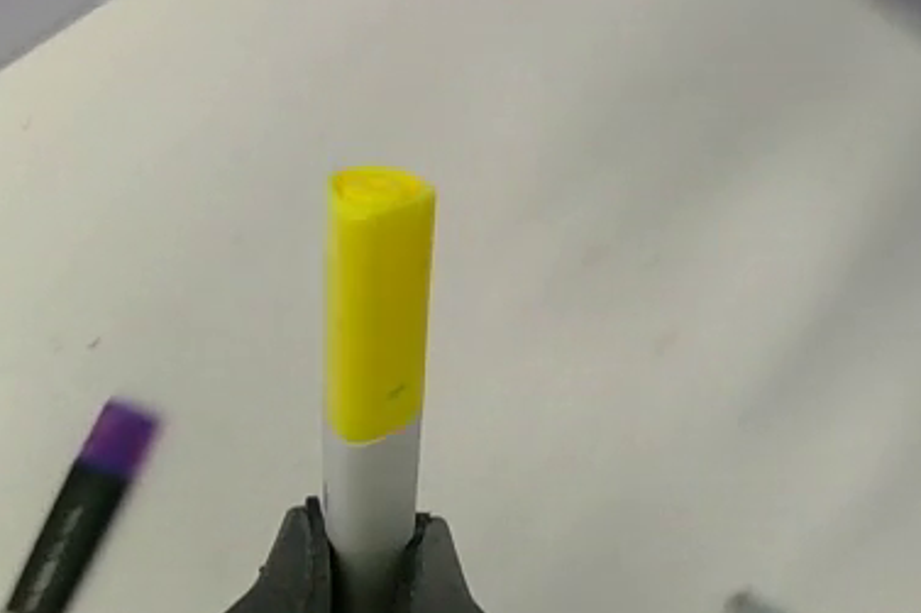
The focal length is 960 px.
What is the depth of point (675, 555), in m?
0.47
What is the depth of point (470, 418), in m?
0.48
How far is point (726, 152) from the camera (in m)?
0.56
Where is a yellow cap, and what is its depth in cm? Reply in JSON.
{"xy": [379, 208], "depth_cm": 9.1}
